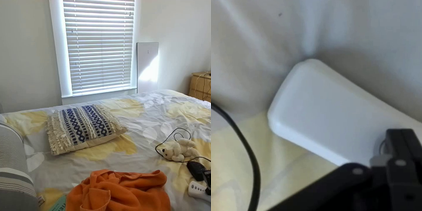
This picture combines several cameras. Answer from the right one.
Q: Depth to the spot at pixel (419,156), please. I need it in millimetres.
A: 132mm
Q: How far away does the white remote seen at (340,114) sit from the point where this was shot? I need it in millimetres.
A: 165mm
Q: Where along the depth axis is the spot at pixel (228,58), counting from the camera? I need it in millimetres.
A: 166mm
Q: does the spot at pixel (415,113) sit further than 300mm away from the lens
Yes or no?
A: no
